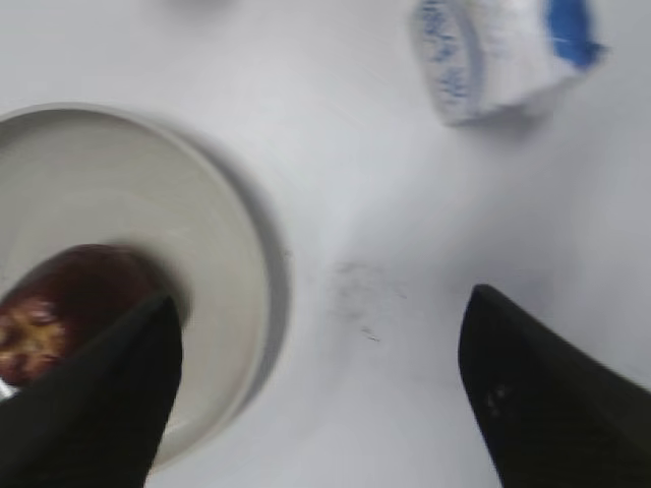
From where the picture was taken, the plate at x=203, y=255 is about 0.267 m away.
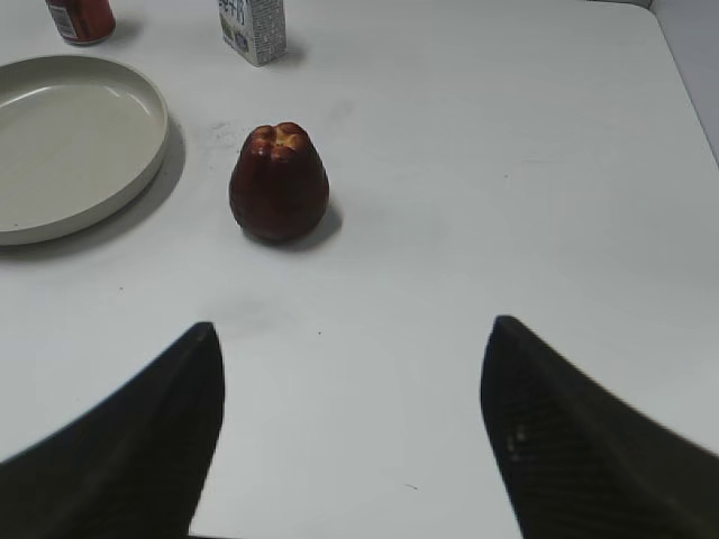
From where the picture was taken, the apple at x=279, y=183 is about 0.353 m away.
